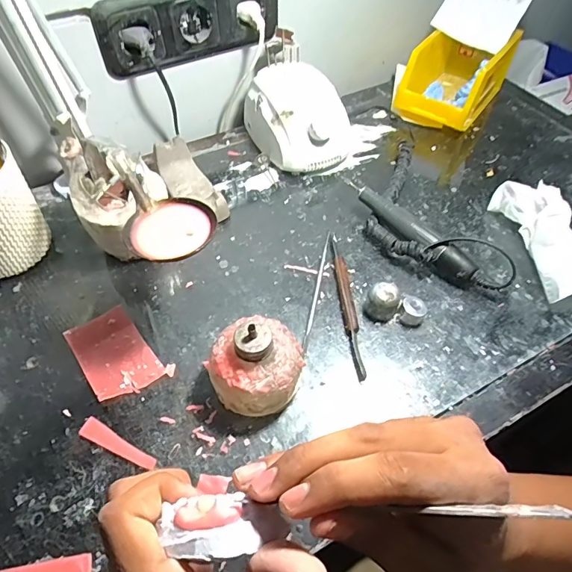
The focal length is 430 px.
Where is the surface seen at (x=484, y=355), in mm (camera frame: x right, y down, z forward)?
(180, 63, 395)

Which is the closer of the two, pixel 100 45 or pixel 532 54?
pixel 100 45

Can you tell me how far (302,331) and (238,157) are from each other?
27.3 cm

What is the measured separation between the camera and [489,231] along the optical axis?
0.490 metres

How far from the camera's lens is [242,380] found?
326 mm

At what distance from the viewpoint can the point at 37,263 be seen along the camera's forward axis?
0.450 metres

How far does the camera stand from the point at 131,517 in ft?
0.618

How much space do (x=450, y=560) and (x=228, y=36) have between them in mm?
563

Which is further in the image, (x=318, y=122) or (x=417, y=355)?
(x=318, y=122)

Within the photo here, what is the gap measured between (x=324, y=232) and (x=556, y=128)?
392 millimetres

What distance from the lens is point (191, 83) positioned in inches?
22.43

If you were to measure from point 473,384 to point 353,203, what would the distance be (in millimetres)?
237

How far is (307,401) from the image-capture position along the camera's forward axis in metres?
0.370

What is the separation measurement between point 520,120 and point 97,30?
56.1 centimetres

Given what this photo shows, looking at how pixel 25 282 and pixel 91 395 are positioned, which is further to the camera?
pixel 25 282

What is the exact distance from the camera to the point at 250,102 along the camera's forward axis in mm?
557

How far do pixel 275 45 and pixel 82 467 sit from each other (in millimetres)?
511

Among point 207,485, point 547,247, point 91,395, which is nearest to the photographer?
point 207,485

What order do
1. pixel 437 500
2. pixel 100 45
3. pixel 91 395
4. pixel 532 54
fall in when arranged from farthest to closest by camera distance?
pixel 532 54
pixel 100 45
pixel 91 395
pixel 437 500

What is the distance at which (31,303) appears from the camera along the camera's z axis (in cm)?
42.6

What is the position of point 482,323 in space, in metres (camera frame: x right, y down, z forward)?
(0.187, 0.036, 0.415)

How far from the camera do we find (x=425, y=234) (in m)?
0.449

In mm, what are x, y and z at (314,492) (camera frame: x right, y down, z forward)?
(12, 85, 180)
